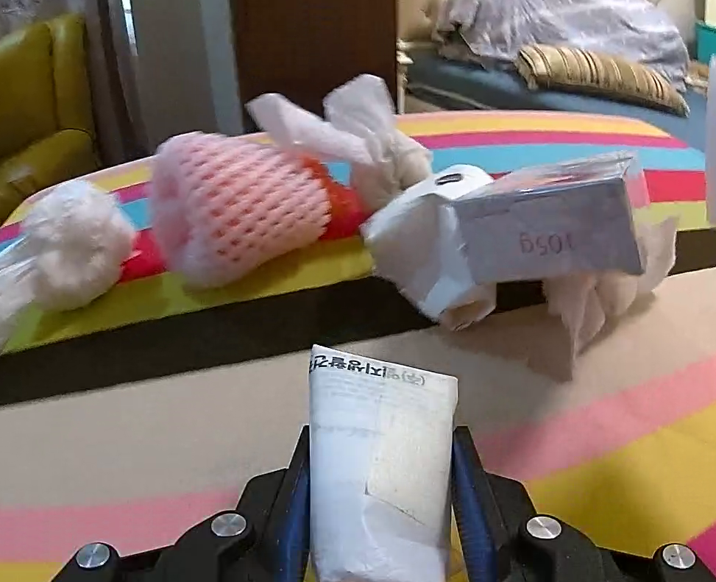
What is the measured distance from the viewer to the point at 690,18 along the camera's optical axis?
83.82 inches

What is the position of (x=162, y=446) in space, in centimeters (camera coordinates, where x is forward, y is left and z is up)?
(15.3, 7.5, -5.7)

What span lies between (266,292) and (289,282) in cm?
1.3

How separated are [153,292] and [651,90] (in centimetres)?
147.6

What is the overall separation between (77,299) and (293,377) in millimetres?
139

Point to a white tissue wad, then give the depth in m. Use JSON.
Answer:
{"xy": [62, 255], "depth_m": 0.205}

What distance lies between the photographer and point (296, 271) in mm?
234

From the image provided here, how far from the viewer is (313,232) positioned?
229 millimetres

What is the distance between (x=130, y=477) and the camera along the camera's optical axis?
142 millimetres

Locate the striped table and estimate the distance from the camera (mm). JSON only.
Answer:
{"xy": [674, 433], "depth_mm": 139}

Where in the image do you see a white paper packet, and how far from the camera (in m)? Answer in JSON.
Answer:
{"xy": [380, 419], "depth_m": 0.107}

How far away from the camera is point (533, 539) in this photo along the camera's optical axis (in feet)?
0.23

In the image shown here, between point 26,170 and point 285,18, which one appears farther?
point 26,170

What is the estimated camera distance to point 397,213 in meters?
0.19

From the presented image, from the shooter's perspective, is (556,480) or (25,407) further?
(25,407)

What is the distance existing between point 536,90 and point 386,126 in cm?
122.6

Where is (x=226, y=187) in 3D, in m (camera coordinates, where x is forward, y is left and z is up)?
(0.195, 0.059, 0.047)

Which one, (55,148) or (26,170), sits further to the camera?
(55,148)

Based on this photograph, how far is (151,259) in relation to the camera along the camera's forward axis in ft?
0.84

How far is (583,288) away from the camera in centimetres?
16.7

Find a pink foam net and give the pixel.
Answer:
(240,211)
